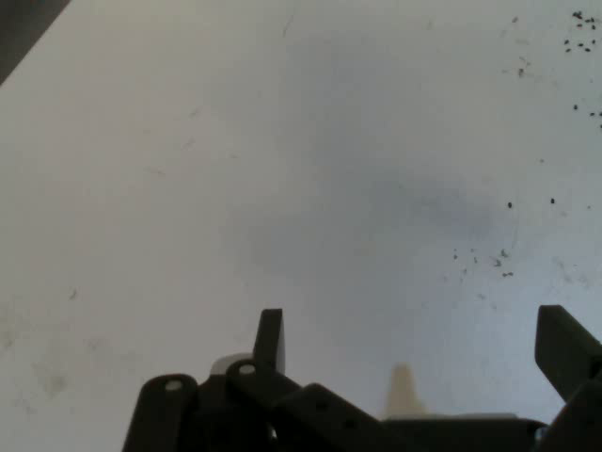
[request] Tell me how far into the scene the spot at pixel 519,299 sits, measured from the camera. Tell me briefly.
[reply] Relative to the camera, the spot at pixel 519,299 sits at a depth of 321 mm.
[request] What is the depth value of the spot at pixel 294,170? Tell me briefly.
[reply] The estimated depth of the spot at pixel 294,170 from the camera is 361 mm.
[request] Give the depth of the spot at pixel 571,167 relative to the camera. Tell me briefly.
[reply] The spot at pixel 571,167 has a depth from the camera of 338 mm.
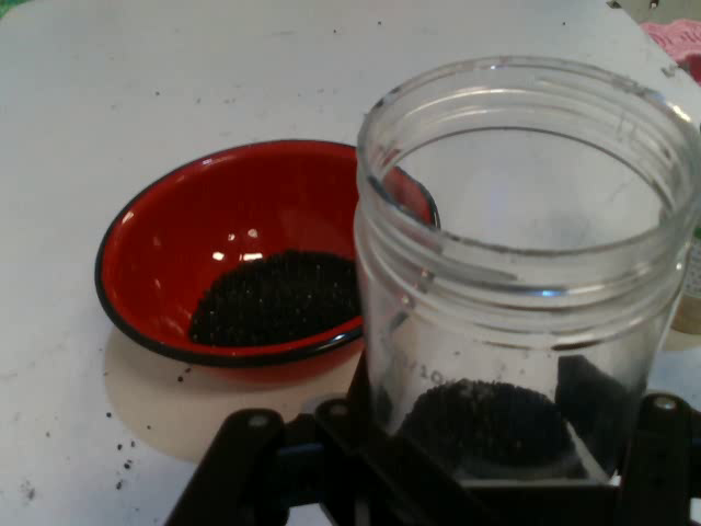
[request] Tell me how far into the scene the spot at pixel 101,364 sits, measured from the camera. Tell me briefly.
[reply] Relative to the camera, the spot at pixel 101,364 sits at a depth of 339 mm.
[request] What is the depth value of the spot at pixel 183,26? Tell me briefly.
[reply] The estimated depth of the spot at pixel 183,26 from the camera is 646 mm.
[request] Give the depth of the spot at pixel 196,193 relative to the camera. Tell me briefly.
[reply] The spot at pixel 196,193 has a depth from the camera of 354 mm.
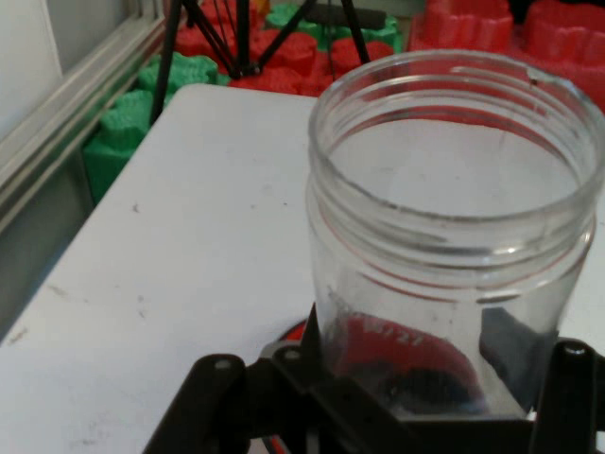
[request] Tell me how far into the scene the spot at pixel 180,263 sits, measured from the camera. Tell me briefly.
[reply] Relative to the camera, the spot at pixel 180,263 sits at a depth of 553 mm.
[request] What is the depth value of the spot at pixel 74,84? Tell me briefly.
[reply] The estimated depth of the spot at pixel 74,84 from the camera is 835 mm.
[request] Give the depth of the spot at pixel 16,280 relative to the camera. Tell me briefly.
[reply] The spot at pixel 16,280 has a depth from the camera of 784 mm.
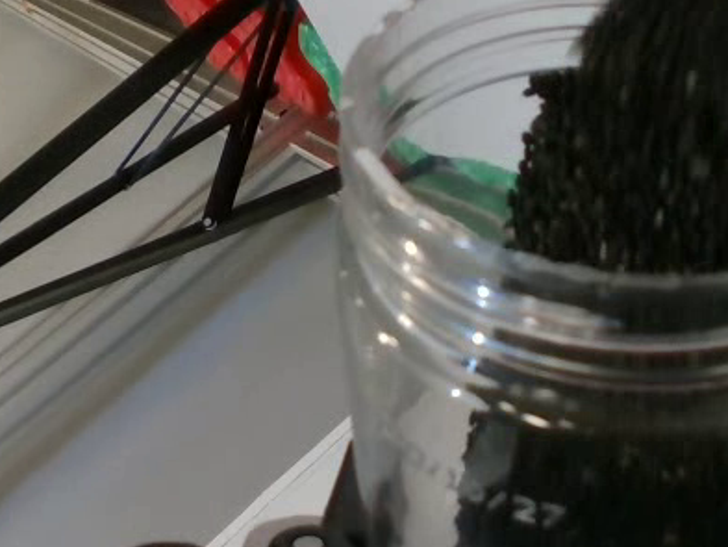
[request] Tell me how far into the scene the spot at pixel 297,234 sits, measured from the camera. Tell me briefly.
[reply] Relative to the camera, the spot at pixel 297,234 sits at a depth of 1031 mm.
[request] What is the depth value of the spot at pixel 37,533? Tell me briefly.
[reply] The estimated depth of the spot at pixel 37,533 from the camera is 896 mm.
[request] Give the depth of the spot at pixel 152,432 relative to the camera. Tell me briefly.
[reply] The spot at pixel 152,432 has a depth from the camera of 922 mm.
